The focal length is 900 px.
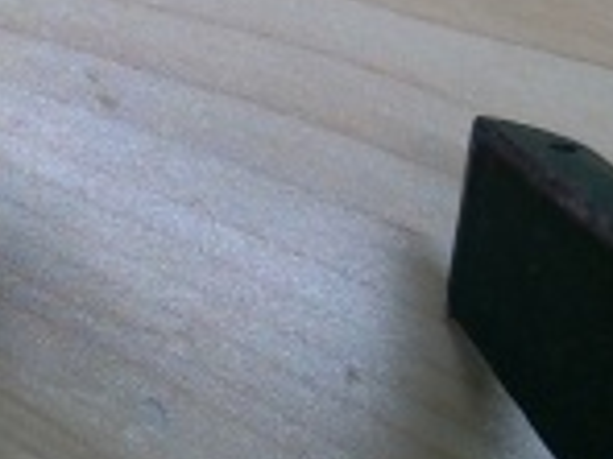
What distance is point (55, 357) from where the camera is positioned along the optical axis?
0.109 meters

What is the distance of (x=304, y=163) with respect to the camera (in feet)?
0.412

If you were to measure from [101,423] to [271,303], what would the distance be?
2.6cm

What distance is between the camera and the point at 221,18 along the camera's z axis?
0.435ft

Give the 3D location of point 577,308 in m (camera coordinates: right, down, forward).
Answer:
(0.022, 0.006, 0.082)

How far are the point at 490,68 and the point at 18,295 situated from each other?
75 mm

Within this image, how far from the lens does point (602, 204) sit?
0.269 ft

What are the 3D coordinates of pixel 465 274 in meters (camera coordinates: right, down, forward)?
(0.018, 0.005, 0.111)

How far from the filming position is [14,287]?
112 mm

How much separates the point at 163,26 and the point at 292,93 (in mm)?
22

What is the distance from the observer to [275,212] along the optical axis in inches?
4.80

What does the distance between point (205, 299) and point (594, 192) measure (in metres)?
0.051

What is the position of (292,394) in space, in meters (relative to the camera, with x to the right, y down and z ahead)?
(-0.002, 0.020, 0.113)

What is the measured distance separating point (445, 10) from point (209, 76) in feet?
0.124

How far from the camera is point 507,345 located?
93 millimetres

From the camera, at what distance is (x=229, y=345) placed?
0.114 meters

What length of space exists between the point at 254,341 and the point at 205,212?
0.018 m

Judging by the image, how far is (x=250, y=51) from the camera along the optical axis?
131mm
